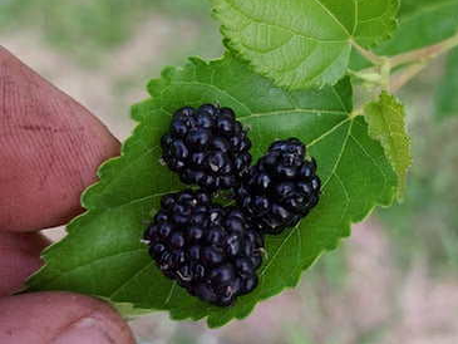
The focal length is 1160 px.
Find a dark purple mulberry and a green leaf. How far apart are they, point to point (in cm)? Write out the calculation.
Dark purple mulberry: at (205, 246), depth ≈ 12.6 cm
Green leaf: at (144, 183), depth ≈ 13.0 cm
Gap in the image plane ≈ 1.0 cm
Depth gap = 13.0 − 12.6 = 0.4 cm
Distance = √(gap in the image plane² + depth gap²) = √(1.0² + 0.4²) = 1.1 cm
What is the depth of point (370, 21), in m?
0.129
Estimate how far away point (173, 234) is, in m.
0.126
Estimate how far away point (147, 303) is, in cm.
13.3
